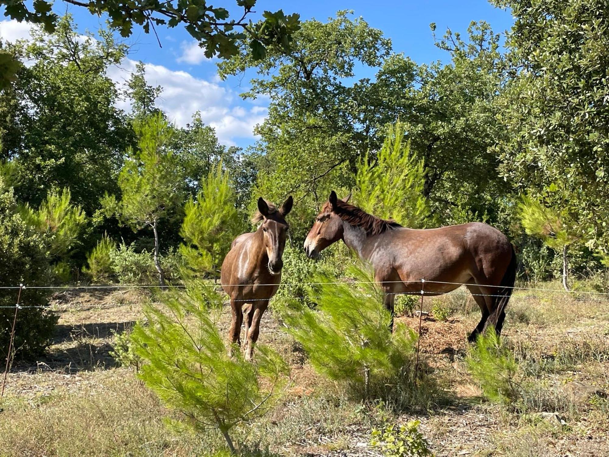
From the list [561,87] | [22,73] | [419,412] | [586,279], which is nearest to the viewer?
[419,412]

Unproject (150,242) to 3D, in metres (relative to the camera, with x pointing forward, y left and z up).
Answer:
(22.48, 8.09, -0.74)

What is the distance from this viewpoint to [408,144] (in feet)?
33.4

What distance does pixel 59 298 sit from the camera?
1347 cm

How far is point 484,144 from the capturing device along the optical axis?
15.8 metres

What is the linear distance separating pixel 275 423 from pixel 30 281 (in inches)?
193

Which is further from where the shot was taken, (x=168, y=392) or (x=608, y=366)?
(x=608, y=366)

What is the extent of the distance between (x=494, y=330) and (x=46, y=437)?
14.4ft

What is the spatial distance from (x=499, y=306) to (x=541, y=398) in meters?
1.70

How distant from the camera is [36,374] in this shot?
5.70 m

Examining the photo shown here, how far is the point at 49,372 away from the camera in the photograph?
579 cm

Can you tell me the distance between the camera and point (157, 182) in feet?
45.4

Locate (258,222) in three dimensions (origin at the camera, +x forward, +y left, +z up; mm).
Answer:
(5820, 618, 76)

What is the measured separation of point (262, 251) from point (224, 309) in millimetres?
5542

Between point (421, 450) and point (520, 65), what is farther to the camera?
point (520, 65)

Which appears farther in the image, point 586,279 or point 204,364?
point 586,279

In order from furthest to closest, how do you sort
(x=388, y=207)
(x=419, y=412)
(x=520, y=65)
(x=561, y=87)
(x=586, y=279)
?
1. (x=586, y=279)
2. (x=388, y=207)
3. (x=520, y=65)
4. (x=561, y=87)
5. (x=419, y=412)

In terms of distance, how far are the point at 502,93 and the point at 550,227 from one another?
8.51 meters

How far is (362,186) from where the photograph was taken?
9359mm

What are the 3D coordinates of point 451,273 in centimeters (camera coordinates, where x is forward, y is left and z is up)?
(577, -198, -61)

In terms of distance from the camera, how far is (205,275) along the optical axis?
54.2 ft

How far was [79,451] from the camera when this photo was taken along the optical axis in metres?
3.10

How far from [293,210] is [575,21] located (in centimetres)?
1158
